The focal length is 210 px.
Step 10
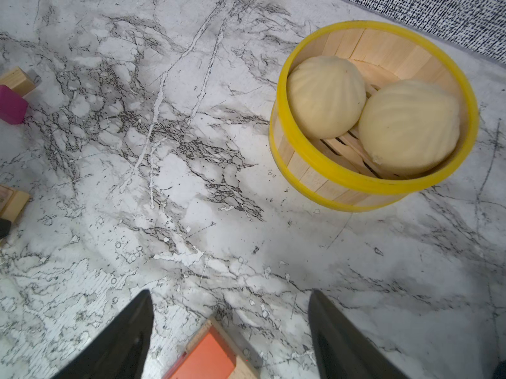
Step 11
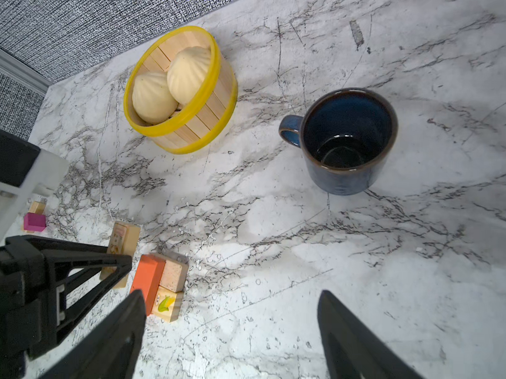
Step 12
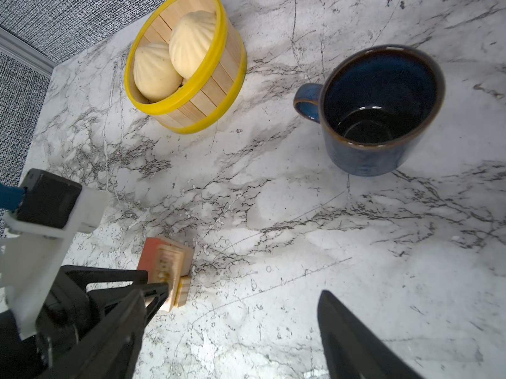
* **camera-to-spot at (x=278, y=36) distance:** 269 mm
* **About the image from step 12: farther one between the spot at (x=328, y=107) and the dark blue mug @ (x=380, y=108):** the dark blue mug @ (x=380, y=108)
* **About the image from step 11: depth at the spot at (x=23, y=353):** 123 mm
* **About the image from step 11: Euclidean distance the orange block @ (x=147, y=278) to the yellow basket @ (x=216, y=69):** 251 mm
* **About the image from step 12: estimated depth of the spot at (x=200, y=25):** 223 mm
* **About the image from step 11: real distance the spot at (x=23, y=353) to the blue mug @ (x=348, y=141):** 293 mm
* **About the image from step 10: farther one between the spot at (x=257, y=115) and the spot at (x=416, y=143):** the spot at (x=257, y=115)
